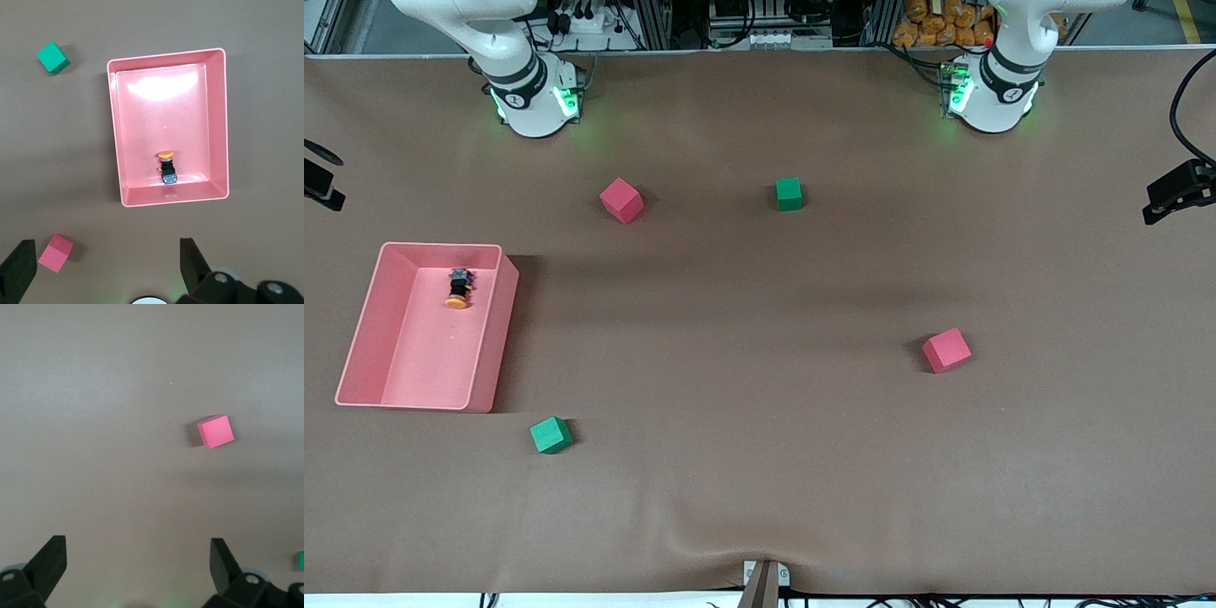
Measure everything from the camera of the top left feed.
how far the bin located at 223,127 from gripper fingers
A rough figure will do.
Looks like 44 cm.
